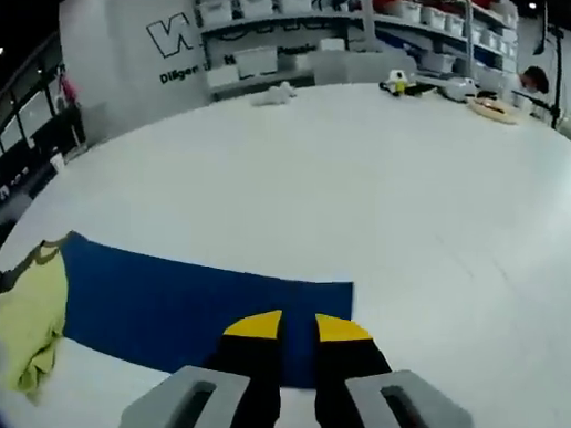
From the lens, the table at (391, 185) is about 11 in away.
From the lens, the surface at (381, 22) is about 74 in away.
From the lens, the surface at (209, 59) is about 77 in away.
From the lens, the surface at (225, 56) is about 78 in away.
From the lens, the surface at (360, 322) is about 6 in away.
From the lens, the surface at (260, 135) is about 19 in away.
